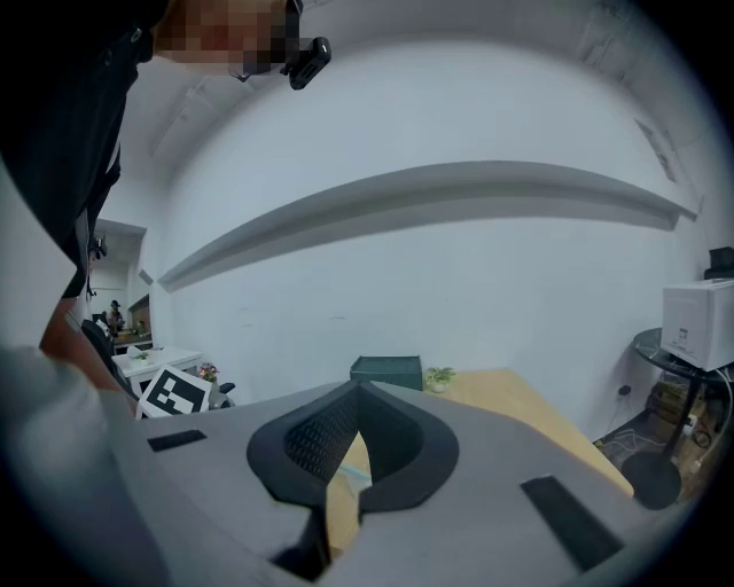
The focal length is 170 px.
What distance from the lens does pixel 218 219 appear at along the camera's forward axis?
0.778 meters

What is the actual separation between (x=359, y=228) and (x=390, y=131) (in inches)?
16.18

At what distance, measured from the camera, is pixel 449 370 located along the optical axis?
483 millimetres

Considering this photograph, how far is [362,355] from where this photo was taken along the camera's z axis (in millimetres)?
710

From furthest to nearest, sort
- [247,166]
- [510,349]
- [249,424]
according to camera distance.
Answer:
[247,166]
[510,349]
[249,424]

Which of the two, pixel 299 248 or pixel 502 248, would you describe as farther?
pixel 299 248

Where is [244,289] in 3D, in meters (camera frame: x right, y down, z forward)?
(-0.724, -0.013, 0.905)

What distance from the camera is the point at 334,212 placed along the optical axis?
0.734 m

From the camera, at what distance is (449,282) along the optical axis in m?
0.612

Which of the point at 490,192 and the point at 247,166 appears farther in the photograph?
the point at 247,166

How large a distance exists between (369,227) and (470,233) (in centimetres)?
40.1

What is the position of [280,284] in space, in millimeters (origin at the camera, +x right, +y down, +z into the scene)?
(-437, -35, 823)

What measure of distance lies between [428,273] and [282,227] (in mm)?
742

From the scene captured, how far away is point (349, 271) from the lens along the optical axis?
719 millimetres

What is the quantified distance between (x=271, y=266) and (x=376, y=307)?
0.597 metres

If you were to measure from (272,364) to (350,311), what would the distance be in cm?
58.0

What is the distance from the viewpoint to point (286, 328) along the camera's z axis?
0.819m

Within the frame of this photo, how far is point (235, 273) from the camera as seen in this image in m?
0.932

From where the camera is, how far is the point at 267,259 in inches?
33.36

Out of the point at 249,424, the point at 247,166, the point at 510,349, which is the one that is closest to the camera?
the point at 249,424

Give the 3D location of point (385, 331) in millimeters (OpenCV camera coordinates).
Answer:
(77, 162, 681)

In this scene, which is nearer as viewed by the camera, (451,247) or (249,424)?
(249,424)

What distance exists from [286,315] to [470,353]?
2.769ft
